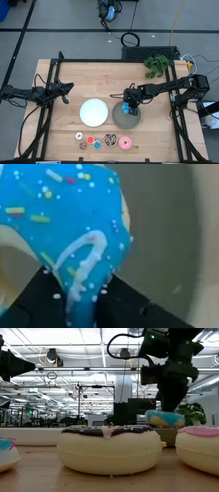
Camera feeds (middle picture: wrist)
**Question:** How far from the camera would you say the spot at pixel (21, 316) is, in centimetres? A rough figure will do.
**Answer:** about 7 cm

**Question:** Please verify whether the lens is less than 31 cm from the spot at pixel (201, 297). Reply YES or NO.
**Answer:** YES

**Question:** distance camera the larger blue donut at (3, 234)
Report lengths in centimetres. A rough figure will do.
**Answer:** about 9 cm

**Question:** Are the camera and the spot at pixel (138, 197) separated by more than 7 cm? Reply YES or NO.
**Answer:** YES

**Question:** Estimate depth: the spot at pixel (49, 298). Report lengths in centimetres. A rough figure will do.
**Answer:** about 8 cm

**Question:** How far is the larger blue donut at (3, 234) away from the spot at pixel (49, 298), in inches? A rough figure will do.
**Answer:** about 1 in

